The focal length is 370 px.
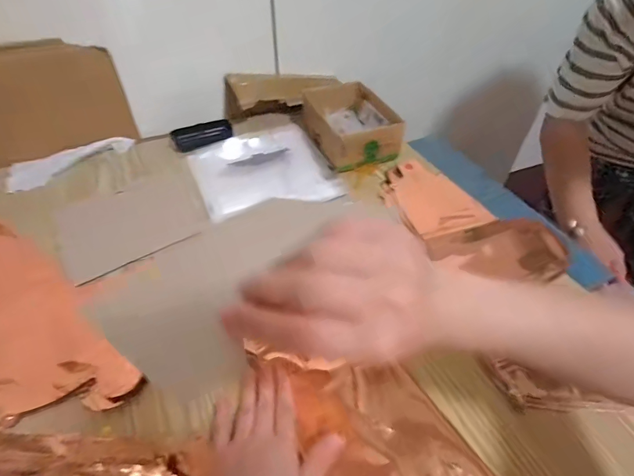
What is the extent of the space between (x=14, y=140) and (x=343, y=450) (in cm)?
71.3

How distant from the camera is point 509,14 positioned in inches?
40.01

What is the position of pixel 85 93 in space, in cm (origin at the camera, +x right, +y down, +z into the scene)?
(-39.0, -24.4, 61.6)

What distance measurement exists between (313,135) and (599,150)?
0.70m

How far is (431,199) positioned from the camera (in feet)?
1.89

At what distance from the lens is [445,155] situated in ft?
5.01

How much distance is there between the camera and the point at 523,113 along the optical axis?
1144 millimetres

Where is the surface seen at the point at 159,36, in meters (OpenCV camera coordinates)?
(-0.280, -0.360, 0.651)

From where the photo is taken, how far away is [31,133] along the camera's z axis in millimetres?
630

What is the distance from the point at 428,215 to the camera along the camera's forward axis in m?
0.56

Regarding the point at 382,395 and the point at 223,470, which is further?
the point at 382,395

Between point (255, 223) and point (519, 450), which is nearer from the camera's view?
point (519, 450)

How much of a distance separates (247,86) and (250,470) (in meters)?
0.62

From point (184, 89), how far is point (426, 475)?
727 millimetres

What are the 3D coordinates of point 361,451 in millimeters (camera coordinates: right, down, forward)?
(41, 196, 335)

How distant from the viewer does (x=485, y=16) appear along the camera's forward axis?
1090 mm

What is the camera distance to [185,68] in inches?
27.43

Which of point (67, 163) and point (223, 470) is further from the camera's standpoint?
point (67, 163)

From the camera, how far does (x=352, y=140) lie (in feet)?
1.97

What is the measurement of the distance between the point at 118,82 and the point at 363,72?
4.007 ft

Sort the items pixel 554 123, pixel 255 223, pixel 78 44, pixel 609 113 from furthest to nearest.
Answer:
pixel 609 113
pixel 554 123
pixel 78 44
pixel 255 223

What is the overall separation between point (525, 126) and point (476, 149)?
0.24 meters

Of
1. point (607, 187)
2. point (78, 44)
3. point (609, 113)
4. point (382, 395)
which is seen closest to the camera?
point (382, 395)
